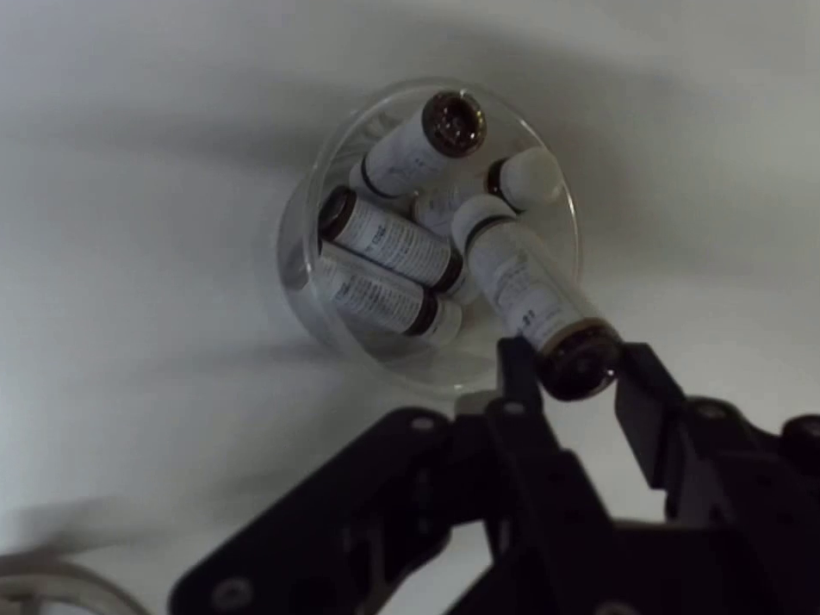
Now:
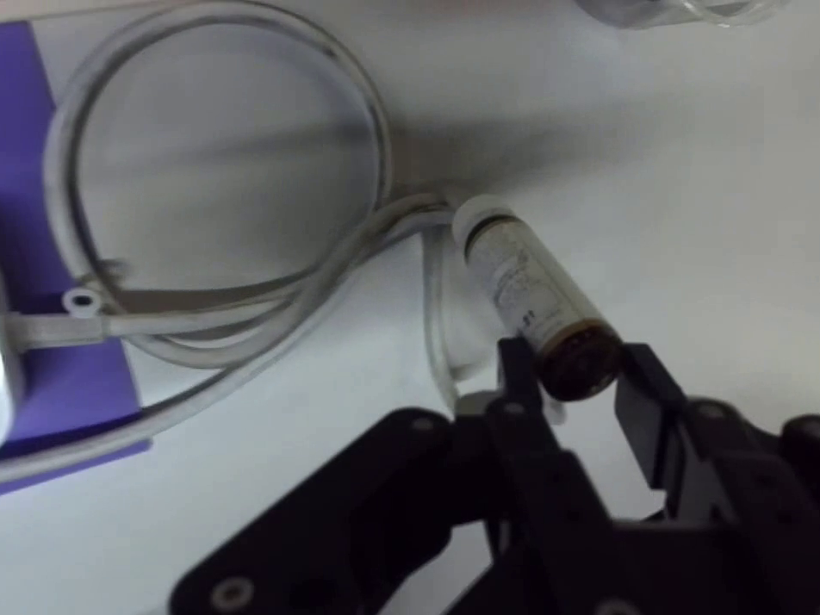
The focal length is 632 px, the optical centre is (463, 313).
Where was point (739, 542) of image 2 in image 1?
on the gripper
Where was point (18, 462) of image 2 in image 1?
out of view
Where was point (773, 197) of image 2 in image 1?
hidden
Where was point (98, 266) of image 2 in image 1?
out of view
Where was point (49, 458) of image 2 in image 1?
out of view
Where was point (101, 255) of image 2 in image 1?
out of view
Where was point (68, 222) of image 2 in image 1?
out of view
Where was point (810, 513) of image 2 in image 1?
on the gripper
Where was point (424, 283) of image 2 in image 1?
out of view
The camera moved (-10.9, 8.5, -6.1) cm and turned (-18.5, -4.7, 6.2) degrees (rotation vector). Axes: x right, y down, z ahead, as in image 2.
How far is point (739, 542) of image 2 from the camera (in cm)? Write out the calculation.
In image 1: it moves with the camera, so can't triangulate
Depth ≈ 8.9 cm
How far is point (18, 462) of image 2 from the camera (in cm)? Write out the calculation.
In image 1: out of view, so can't triangulate
Depth ≈ 23.8 cm
